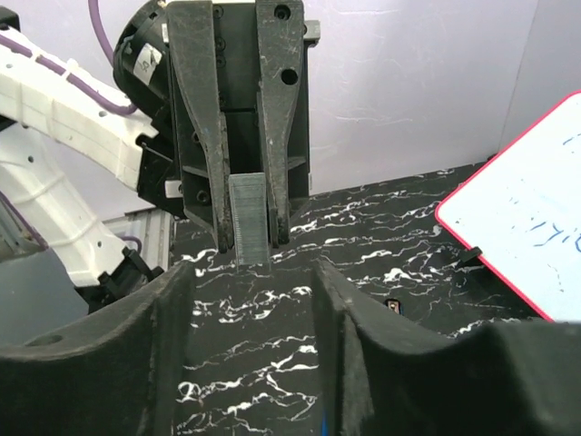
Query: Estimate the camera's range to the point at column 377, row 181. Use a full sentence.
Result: The point at column 377, row 181 is at a depth of 33.4 inches.
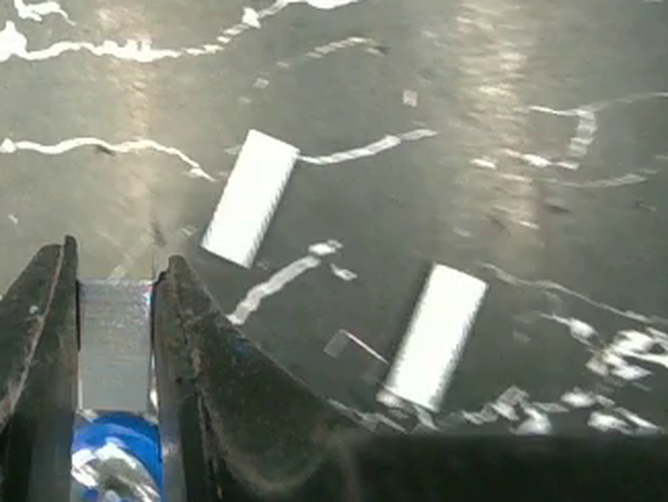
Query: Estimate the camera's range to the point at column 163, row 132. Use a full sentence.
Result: The point at column 163, row 132 is at a depth of 9.4 inches.
